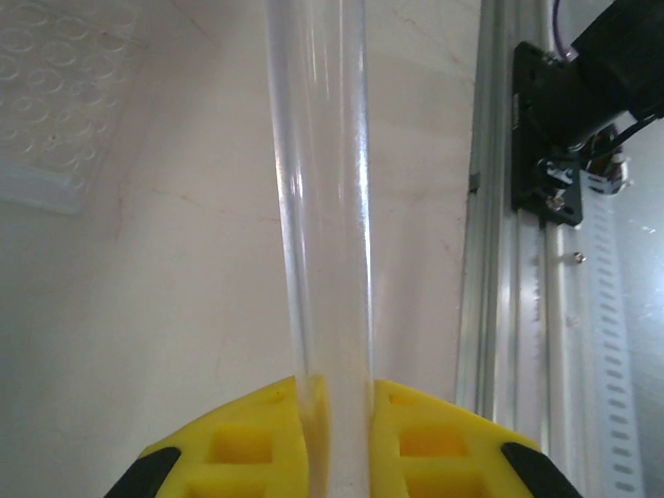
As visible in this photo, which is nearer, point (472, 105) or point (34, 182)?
point (34, 182)

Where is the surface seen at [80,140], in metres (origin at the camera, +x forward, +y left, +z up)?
(0.235, 0.143, 0.062)

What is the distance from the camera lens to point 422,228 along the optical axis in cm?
30.0

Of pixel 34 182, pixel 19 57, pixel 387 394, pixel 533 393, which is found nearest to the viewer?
pixel 387 394

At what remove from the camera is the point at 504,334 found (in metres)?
0.293

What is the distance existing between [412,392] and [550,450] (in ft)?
0.828

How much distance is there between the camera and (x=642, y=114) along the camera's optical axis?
295mm

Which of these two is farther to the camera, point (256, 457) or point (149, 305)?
point (149, 305)

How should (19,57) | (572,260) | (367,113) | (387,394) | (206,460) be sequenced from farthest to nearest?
(572,260) > (367,113) > (19,57) > (387,394) > (206,460)

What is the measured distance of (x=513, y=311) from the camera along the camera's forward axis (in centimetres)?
30.4

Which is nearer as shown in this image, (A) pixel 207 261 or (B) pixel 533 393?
(A) pixel 207 261

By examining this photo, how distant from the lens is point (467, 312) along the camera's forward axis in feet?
0.950

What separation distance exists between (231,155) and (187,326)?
111 mm

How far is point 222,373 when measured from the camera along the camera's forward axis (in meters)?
0.219

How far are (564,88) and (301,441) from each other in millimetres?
367

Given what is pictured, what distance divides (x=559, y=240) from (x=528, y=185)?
0.054 m

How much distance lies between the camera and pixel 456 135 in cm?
34.7

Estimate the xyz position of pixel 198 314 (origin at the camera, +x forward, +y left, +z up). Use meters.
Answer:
(0.225, 0.072, -0.036)

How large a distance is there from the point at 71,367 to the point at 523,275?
0.987 ft

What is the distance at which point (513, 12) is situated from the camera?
1.481ft

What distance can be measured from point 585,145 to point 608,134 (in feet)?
0.107

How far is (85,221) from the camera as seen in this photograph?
0.221 m

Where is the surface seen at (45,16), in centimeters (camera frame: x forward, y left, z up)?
(25.4, 17.6, 14.3)
